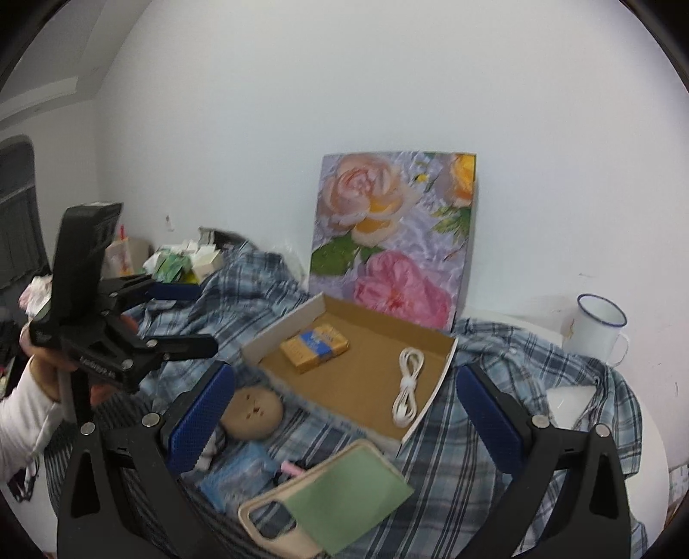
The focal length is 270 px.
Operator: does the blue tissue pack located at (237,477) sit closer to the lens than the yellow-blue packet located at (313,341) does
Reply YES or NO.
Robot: YES
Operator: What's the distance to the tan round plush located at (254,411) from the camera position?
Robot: 27.0 centimetres
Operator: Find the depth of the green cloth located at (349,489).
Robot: 18.3 centimetres
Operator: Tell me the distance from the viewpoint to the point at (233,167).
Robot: 65.8 centimetres
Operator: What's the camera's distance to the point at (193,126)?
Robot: 68.5 centimetres
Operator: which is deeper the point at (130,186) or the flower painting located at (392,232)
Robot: the point at (130,186)
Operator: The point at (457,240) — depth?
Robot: 38.2 centimetres
